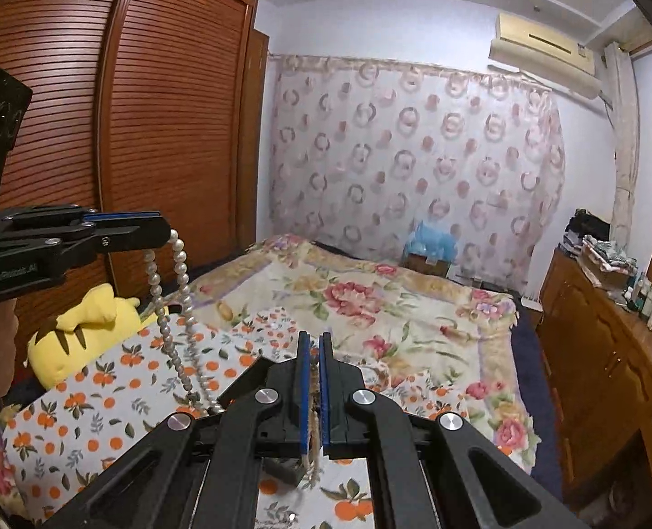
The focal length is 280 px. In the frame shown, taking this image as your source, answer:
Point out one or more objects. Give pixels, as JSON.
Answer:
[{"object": "thin brownish cord", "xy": [312, 420]}]

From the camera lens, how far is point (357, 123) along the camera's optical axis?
74.70 inches

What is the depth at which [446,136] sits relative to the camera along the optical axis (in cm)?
170.0

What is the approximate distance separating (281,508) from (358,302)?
972 mm

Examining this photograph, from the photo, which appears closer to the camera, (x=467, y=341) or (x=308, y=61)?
(x=467, y=341)

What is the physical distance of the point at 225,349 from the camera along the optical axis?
1.435 ft

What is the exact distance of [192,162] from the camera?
1.037m

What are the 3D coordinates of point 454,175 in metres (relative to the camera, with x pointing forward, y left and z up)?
(1.784, -0.922, 0.642)

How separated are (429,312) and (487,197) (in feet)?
3.788

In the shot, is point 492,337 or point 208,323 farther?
point 492,337

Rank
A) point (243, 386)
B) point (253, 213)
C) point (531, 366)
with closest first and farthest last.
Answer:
point (243, 386) → point (531, 366) → point (253, 213)

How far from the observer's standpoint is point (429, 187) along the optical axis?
1890 millimetres

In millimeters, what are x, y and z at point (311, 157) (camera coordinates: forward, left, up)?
(2121, 107, 860)

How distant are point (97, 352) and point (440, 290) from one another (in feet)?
4.542

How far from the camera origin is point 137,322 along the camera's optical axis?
0.676 meters

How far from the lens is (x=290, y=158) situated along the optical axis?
86.22 inches

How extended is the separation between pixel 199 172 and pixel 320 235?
135.0 cm

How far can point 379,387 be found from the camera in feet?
2.160
